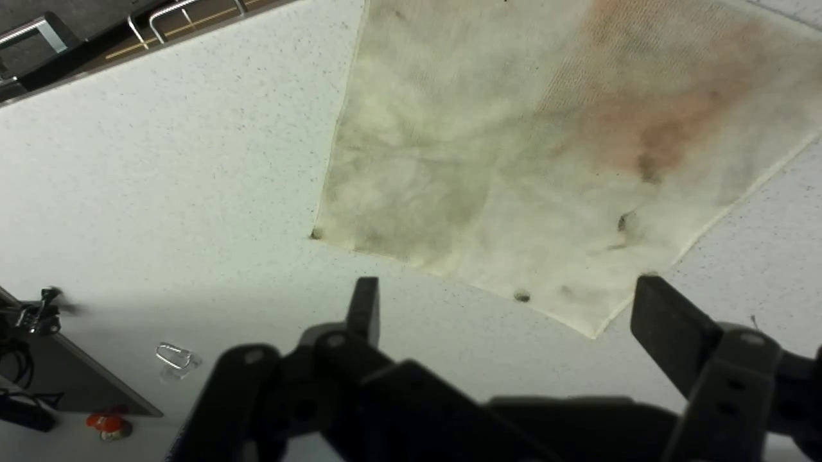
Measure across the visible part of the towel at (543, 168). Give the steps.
Real size ≈ 32.3 cm
Endpoints: (327, 168), (780, 168)
Size in pixels = 780 - 327 = 453 px
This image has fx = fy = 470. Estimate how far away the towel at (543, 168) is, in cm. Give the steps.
Depth = focal length * real size / size in pixels = 470 * 32.3 / 453 = 33.5 cm
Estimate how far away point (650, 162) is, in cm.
32.3
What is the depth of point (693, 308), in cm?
13.1
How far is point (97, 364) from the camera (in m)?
0.772
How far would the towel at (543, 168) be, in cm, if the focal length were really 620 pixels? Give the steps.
Depth = focal length * real size / size in pixels = 620 * 32.3 / 453 = 44.2 cm
